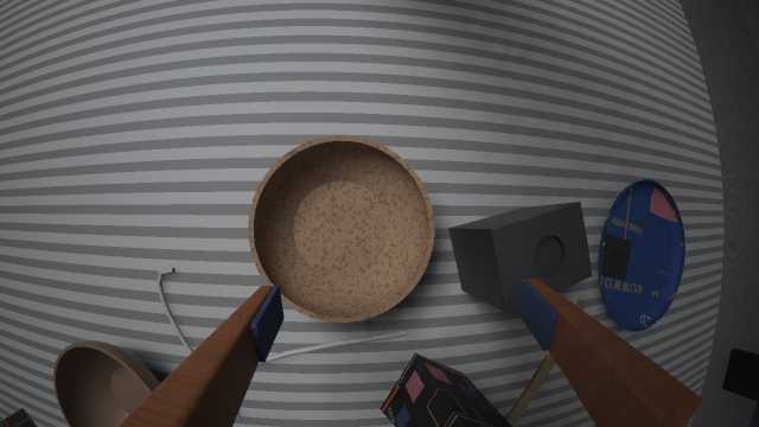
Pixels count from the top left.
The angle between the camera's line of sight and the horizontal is 82 deg.
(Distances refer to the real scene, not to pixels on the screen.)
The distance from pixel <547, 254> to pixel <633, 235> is 165 millimetres.
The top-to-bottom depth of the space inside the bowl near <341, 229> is 30 millimetres.
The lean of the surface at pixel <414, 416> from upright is 0 deg.
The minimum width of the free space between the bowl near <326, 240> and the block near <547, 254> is 21 millimetres.
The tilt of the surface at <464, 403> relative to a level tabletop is 90 deg.
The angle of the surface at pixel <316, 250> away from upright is 90 deg.
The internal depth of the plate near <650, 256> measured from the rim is 12 millimetres.
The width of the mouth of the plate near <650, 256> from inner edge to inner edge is 143 millimetres.
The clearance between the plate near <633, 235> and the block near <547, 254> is 61 millimetres.
